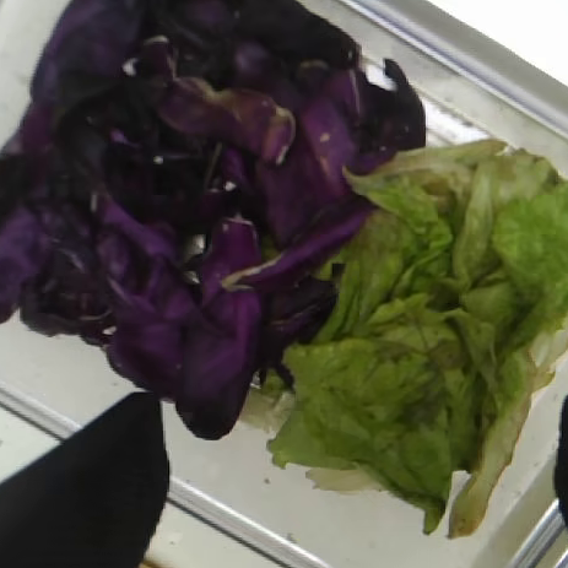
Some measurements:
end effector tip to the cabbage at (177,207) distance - 88 mm
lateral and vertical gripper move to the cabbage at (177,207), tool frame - left by 51 mm, up by 30 mm
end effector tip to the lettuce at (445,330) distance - 53 mm
